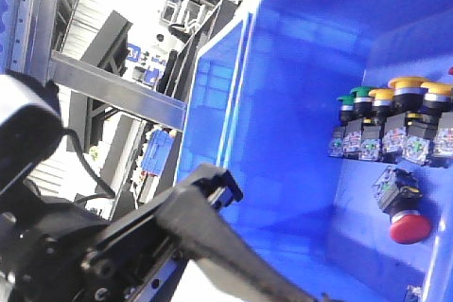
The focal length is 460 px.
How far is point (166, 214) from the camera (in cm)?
19.3
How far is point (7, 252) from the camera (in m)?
0.186
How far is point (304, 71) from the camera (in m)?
0.589
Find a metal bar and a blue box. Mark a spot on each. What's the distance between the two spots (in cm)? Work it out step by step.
Metal bar: pixel (143, 103), depth ≈ 108.9 cm
Blue box: pixel (271, 75), depth ≈ 58.0 cm
Difference in the image plane ≈ 27.6 cm
Depth difference = 108.9 - 58.0 = 50.9 cm
Total distance = √(difference in the image plane² + depth difference²) = √(27.6² + 50.9²) = 57.9 cm
